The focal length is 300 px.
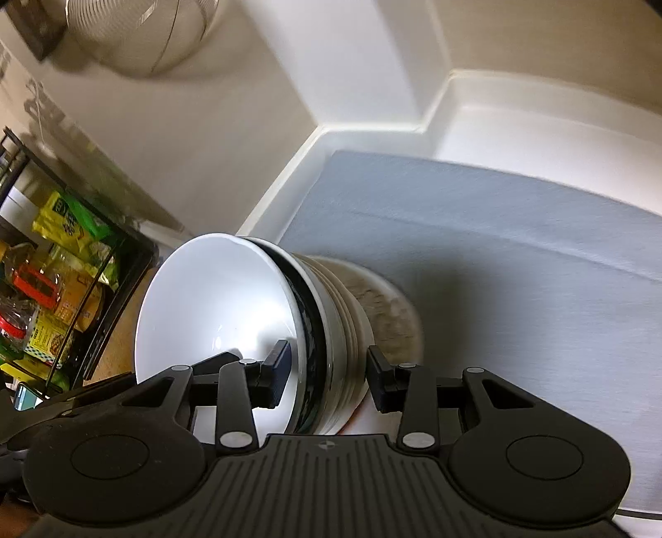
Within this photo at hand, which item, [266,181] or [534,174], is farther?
[266,181]

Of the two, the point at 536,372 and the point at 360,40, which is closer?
the point at 536,372

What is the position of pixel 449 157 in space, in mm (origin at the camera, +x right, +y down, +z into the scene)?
(150, -146, 339)

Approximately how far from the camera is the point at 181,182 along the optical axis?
27.9 centimetres

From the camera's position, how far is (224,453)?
54 millimetres

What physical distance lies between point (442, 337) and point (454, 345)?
13 mm

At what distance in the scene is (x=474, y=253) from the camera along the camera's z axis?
0.26 m

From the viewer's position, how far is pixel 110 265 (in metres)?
0.47

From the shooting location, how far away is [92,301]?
445mm

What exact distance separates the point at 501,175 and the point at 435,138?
0.11m

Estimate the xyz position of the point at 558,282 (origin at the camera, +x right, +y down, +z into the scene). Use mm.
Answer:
(198, 4, 210)

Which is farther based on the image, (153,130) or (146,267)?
(146,267)

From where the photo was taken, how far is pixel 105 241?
1.469 feet

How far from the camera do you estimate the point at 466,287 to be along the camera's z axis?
24.9 cm

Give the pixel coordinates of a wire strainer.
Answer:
(144, 38)

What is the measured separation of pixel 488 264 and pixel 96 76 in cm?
39.3

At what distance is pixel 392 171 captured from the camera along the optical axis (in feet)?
1.14

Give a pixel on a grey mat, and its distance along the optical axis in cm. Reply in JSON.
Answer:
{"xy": [495, 256], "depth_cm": 25.1}

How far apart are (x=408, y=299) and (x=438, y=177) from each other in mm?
153
